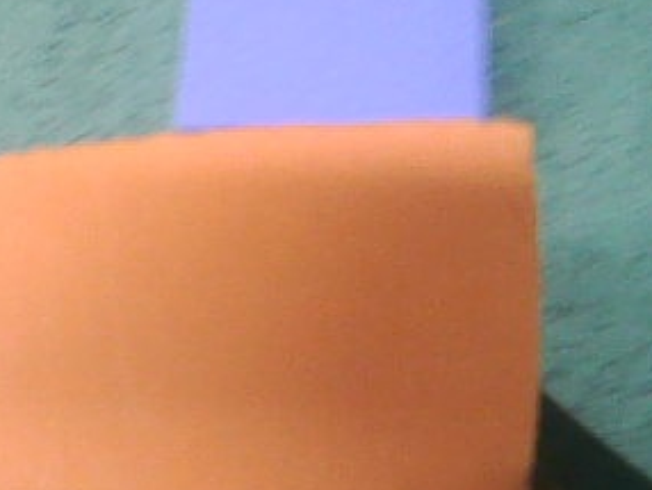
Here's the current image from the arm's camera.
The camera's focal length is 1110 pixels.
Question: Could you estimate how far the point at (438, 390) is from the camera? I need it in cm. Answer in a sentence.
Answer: The depth of the point at (438, 390) is 9.3 centimetres.

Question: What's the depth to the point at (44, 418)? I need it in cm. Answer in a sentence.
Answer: The point at (44, 418) sits 9.0 centimetres from the camera.

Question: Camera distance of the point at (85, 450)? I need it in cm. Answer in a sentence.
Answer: Relative to the camera, the point at (85, 450) sits at a depth of 9.0 centimetres.

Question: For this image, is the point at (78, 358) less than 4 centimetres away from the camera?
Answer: no

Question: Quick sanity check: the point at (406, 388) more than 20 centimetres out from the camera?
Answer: no

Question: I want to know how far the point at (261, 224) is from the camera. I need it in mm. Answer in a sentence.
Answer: The estimated depth of the point at (261, 224) from the camera is 89 millimetres.

